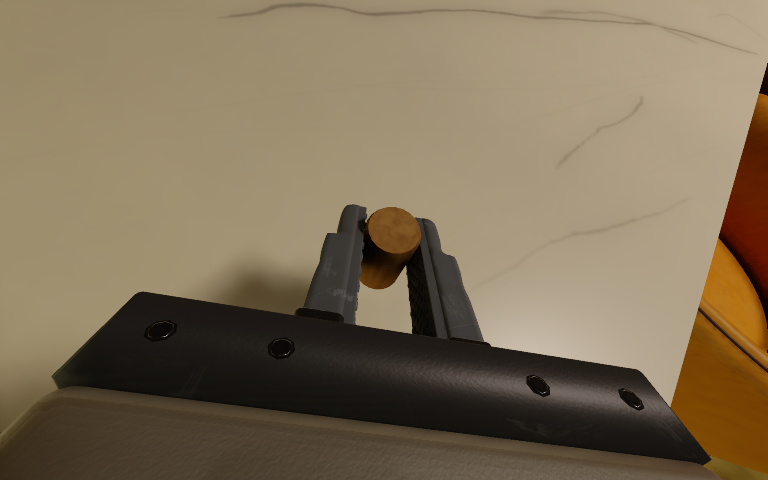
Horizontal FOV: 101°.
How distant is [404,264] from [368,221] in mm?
25

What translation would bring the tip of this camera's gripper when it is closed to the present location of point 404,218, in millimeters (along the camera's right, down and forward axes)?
(7, -4, -25)

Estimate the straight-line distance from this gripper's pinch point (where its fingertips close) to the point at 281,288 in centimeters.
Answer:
9.2

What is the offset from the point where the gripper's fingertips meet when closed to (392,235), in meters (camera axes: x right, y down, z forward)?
(0.002, 0.003, -0.029)

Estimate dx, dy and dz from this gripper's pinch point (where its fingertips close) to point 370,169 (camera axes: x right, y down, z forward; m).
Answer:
(-0.012, -0.053, 0.106)

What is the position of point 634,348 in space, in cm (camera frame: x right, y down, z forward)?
(18.4, 8.0, 23.1)

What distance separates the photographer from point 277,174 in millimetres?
240

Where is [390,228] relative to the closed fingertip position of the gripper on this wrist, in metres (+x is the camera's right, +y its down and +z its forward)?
(0.001, 0.000, -0.028)

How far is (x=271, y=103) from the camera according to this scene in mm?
270

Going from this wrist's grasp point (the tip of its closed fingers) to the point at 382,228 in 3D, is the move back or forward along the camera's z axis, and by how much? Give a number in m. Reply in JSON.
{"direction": "back", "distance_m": 0.029}

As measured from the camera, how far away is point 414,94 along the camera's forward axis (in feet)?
1.013

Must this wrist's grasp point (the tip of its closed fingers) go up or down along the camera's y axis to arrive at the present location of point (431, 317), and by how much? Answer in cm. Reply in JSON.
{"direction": "down", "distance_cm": 2.8}

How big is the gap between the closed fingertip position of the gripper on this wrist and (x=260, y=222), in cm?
11.1

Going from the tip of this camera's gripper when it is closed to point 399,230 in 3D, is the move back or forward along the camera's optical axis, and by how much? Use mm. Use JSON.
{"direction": "back", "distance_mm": 28}

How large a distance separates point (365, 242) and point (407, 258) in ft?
0.059

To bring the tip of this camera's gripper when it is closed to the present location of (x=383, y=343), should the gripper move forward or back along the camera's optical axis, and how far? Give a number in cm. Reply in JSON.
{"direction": "back", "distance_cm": 8.9}

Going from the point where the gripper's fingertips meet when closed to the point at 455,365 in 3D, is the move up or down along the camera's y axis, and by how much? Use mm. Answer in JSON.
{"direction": "down", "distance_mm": 30}

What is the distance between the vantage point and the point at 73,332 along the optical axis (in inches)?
6.77

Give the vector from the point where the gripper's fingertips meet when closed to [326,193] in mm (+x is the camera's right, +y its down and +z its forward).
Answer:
(-45, -30, 88)

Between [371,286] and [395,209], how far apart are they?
0.044 m
